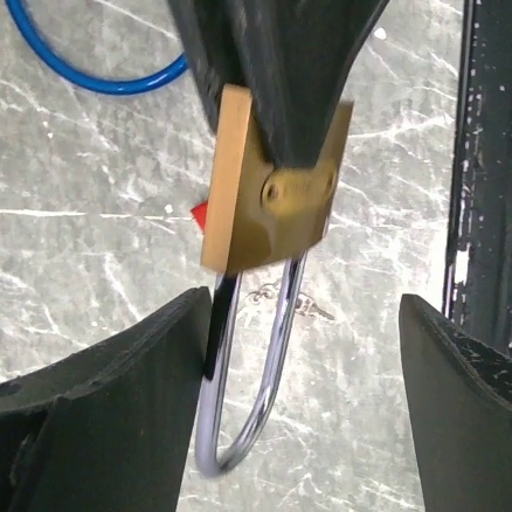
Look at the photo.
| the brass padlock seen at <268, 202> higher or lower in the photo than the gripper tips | higher |
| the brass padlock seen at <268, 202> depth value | 4.8 inches |
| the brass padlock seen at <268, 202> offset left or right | 0.3 inches to the left |
